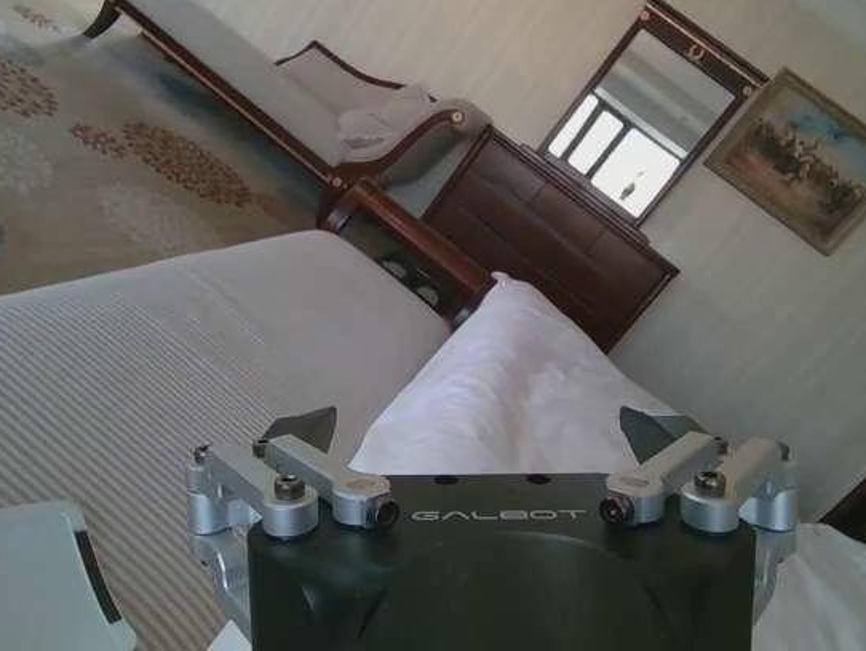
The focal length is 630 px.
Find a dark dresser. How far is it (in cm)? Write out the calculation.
Location: (508, 207)
Edge pixels: (457, 171), (645, 307)
Apparent span = sqrt((645 - 457)**2 + (307 - 171)**2) = 232 px
Physical span ~ 112.3 cm
Distance = focal length * physical span / apparent span = 630 * 112.3 / 232 = 305.0 cm
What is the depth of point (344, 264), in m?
1.481
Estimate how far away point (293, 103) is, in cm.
302.8
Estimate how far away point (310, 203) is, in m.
3.158
